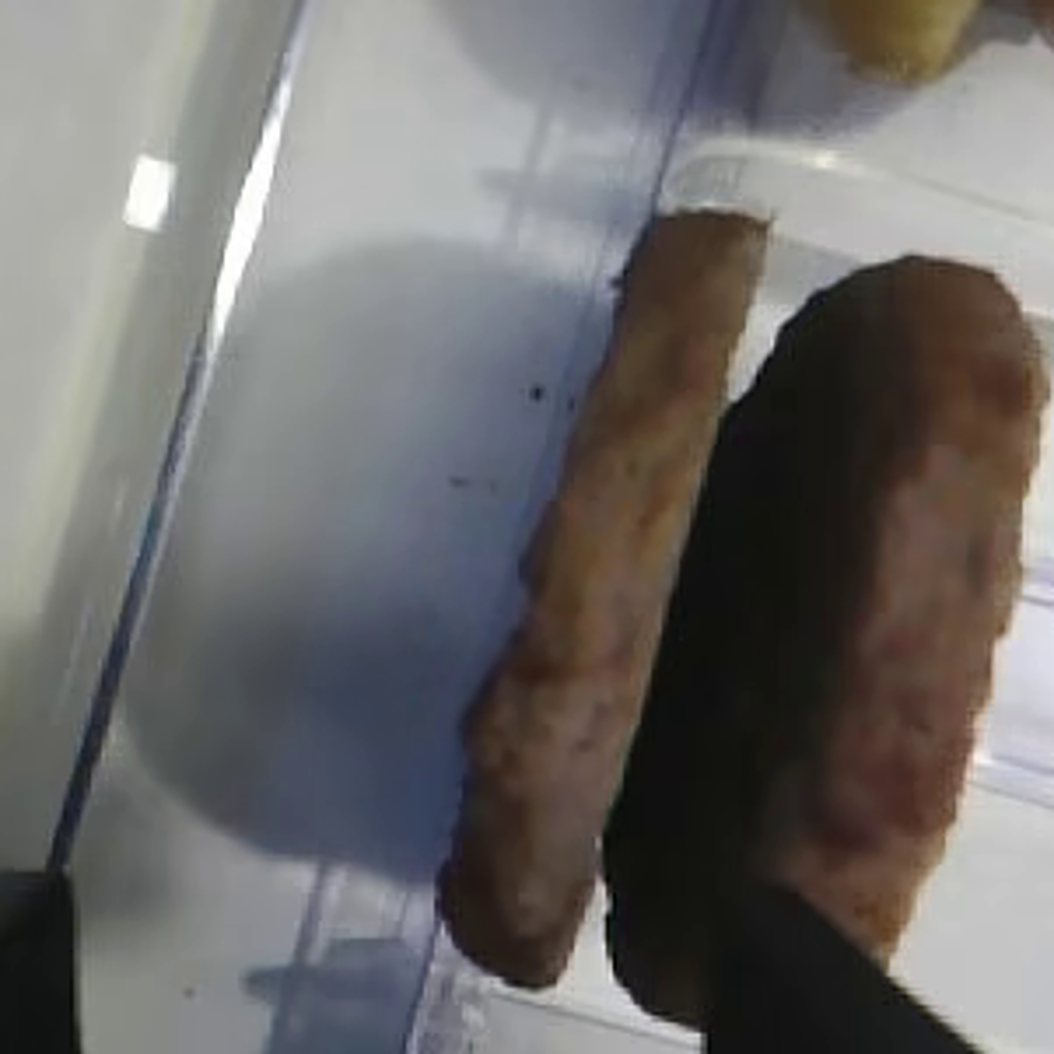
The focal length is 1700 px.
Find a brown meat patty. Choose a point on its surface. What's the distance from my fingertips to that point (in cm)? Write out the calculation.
Where the fingertips would meet: at (409, 966), depth ≈ 12.2 cm
Brown meat patty: at (551, 719), depth ≈ 15.9 cm
Ahead = object depth − fingertip depth = 15.9 − 12.2 = 3.7 cm
Right of the fingertips ≈ 1.3 cm
Down from the fingertips ≈ -1.5 cm
Total distance = √(ahead² + right² + down²) = √(3.7² + 1.3² + (-1.5)²) = 4.2 cm
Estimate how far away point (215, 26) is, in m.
0.243
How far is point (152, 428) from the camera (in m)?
0.248
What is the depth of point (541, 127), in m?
0.248
